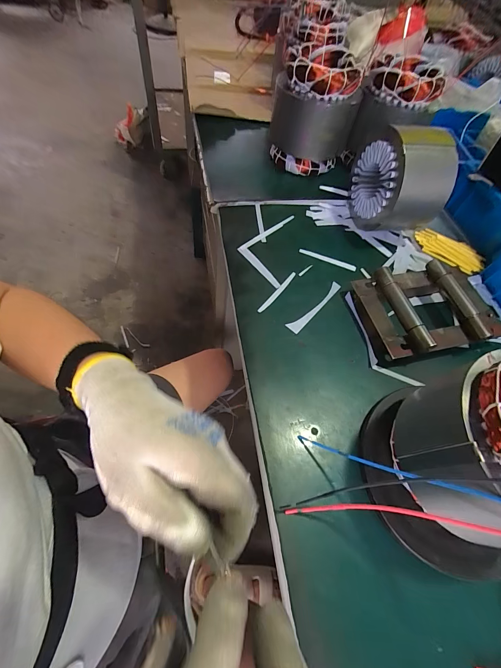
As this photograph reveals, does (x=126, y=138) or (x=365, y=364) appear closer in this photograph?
(x=365, y=364)

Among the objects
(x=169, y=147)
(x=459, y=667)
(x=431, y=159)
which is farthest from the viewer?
(x=169, y=147)

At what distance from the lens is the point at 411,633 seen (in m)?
0.28

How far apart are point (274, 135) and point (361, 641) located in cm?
76.9

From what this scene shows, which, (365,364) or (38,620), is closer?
(38,620)

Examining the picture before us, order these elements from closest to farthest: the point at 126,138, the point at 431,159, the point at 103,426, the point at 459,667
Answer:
1. the point at 103,426
2. the point at 459,667
3. the point at 431,159
4. the point at 126,138

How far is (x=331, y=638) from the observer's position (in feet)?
0.91

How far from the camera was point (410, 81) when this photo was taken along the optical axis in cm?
48.4

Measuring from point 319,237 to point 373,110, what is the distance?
0.26m

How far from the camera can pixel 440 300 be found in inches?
19.18

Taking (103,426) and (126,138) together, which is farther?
(126,138)

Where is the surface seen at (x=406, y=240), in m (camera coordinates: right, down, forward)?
(0.284, -0.171, 0.537)

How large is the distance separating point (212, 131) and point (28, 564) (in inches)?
32.51

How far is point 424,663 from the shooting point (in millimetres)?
267

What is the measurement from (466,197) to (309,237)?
0.32 metres

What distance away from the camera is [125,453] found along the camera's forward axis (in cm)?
16.9

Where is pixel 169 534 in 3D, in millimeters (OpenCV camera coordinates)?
(-43, 108, 159)

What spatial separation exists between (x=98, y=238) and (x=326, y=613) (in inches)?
64.97

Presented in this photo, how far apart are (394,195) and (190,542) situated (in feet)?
1.64

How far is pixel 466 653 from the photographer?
271 millimetres

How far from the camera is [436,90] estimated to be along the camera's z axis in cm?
50.1

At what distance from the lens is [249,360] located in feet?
1.31

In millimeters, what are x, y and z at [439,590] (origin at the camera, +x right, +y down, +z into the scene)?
(186, 253, 290)
